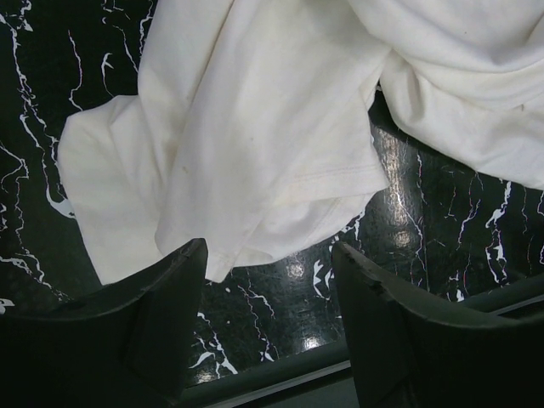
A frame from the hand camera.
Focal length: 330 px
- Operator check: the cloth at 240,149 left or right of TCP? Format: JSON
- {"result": "left"}
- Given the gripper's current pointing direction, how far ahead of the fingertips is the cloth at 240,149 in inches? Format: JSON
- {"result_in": 3.6}
